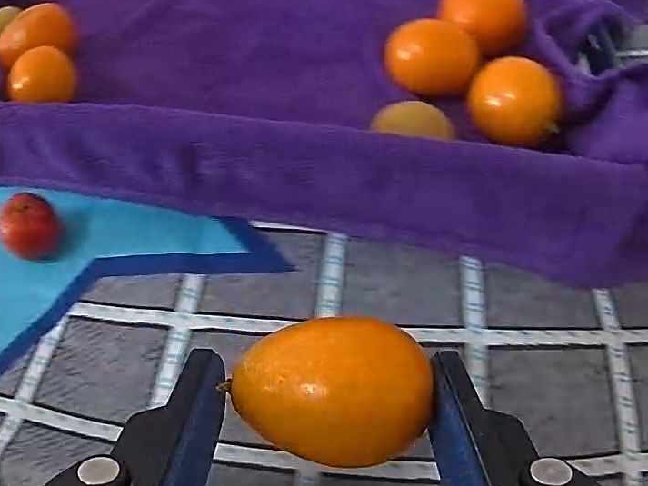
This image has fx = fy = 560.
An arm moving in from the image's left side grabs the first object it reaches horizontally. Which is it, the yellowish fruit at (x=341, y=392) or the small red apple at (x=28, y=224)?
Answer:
the small red apple
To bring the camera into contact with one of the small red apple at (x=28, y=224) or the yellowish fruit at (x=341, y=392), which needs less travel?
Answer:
the yellowish fruit
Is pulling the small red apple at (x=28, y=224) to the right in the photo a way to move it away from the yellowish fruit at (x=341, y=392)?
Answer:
no
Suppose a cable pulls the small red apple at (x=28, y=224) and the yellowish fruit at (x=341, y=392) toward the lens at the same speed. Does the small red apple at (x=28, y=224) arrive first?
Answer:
no
